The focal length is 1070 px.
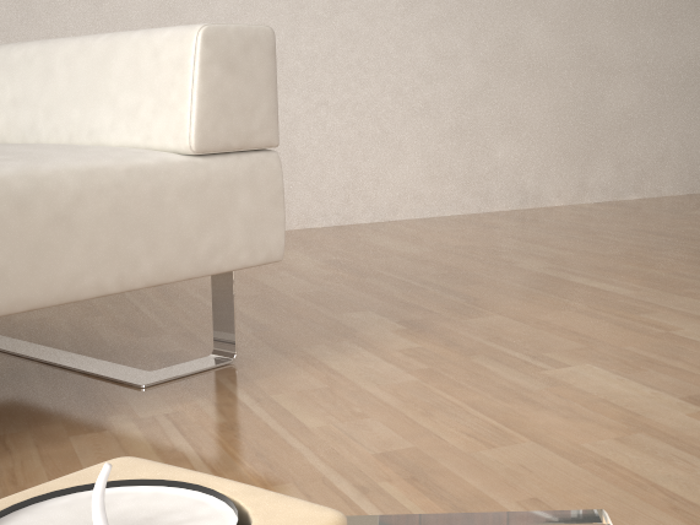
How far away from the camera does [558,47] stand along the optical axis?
13.0 feet

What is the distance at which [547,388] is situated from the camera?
1.68 metres

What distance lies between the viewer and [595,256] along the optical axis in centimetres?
286

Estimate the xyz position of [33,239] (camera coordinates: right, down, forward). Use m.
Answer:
(-0.42, -0.03, 1.44)

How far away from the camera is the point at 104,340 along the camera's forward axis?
2132 mm

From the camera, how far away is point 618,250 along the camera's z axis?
2942 mm

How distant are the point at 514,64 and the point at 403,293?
170 cm

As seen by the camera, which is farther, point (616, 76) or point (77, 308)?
point (616, 76)

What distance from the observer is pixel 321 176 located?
3.67 meters

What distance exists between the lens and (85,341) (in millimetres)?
2128

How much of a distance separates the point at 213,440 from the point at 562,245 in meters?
1.77

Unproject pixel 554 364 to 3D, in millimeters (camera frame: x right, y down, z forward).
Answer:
(339, 166, 1811)

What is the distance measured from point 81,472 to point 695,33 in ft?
14.1

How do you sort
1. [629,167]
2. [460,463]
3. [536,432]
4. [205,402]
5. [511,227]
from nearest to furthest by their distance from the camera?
[460,463] → [536,432] → [205,402] → [511,227] → [629,167]

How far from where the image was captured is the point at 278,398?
1.69 meters

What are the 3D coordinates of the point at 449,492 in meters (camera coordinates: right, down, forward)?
(0.12, 0.26, 1.28)

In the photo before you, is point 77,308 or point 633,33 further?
point 633,33

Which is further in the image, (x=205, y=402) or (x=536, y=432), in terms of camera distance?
(x=205, y=402)

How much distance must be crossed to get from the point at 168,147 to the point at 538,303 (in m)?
0.97

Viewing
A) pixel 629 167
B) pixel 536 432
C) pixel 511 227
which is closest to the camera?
pixel 536 432

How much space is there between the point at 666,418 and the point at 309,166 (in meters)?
2.28

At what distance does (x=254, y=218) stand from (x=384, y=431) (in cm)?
42

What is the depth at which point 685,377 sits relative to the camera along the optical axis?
5.59ft
